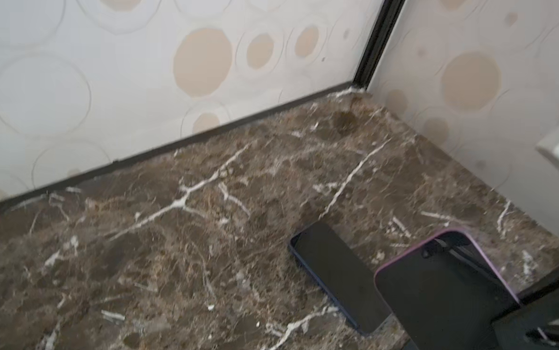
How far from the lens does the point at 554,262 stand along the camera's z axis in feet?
1.664

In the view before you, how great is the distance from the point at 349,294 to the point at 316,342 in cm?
7.1

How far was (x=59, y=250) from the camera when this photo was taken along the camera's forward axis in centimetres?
35.6

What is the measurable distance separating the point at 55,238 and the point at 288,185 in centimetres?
32.0

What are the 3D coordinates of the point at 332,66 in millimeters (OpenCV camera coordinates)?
(115, -219, 729)

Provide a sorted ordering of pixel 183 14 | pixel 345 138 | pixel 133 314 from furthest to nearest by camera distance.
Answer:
pixel 345 138 → pixel 183 14 → pixel 133 314

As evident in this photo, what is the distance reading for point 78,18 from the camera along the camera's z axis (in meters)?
0.363

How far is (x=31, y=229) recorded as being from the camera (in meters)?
0.365

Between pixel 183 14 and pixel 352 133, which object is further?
pixel 352 133

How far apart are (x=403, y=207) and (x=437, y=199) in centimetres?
7.3

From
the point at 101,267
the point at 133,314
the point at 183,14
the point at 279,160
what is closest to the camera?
the point at 133,314

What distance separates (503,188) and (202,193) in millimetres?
595

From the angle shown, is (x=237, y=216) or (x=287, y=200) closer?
(x=237, y=216)

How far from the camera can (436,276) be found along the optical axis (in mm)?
216

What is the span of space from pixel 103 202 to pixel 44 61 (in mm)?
166

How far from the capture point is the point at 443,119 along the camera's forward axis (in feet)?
2.329

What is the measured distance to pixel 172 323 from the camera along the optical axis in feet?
1.075

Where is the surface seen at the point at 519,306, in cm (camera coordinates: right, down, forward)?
(15.0, 7.8, 20.1)

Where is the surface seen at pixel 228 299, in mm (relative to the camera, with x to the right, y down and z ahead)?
(-60, 137, 358)

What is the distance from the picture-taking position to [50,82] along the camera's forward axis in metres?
0.377

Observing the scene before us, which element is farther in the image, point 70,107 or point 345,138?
point 345,138

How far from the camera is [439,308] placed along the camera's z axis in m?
0.214

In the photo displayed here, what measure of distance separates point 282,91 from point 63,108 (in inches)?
15.61
